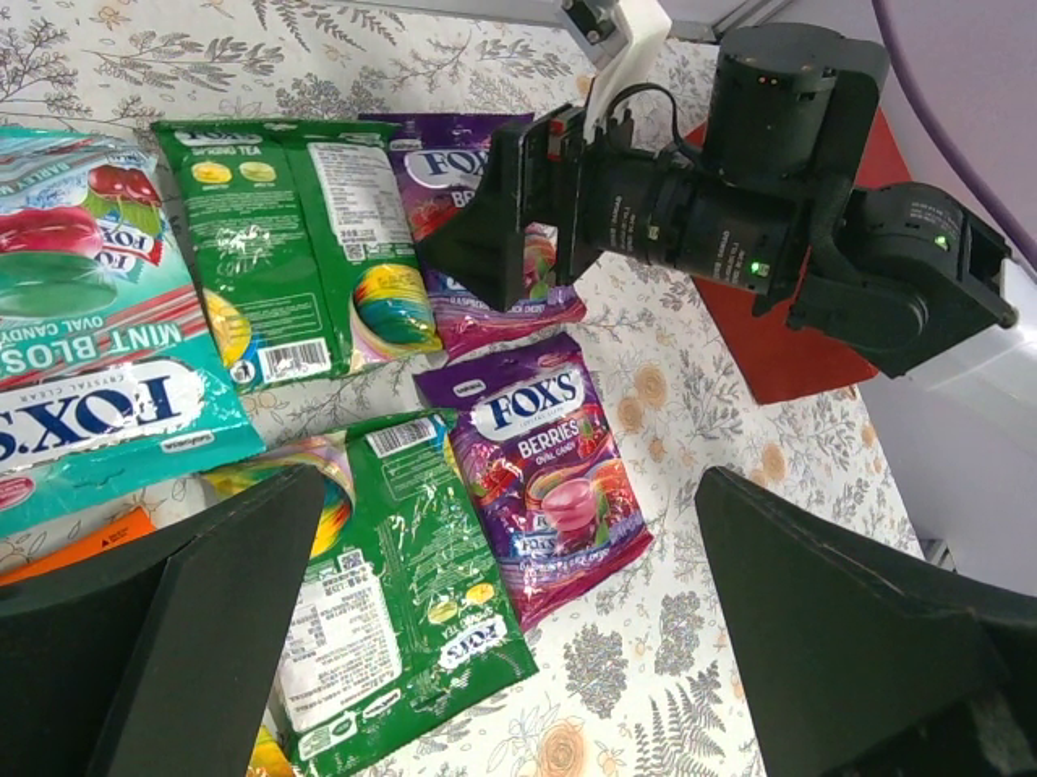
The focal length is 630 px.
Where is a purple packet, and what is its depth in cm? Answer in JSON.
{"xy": [535, 445], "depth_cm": 41.5}
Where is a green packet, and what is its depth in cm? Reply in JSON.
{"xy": [297, 219], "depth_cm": 34.3}
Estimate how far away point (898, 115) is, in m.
0.73
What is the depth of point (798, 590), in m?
0.10
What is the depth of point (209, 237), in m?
0.32
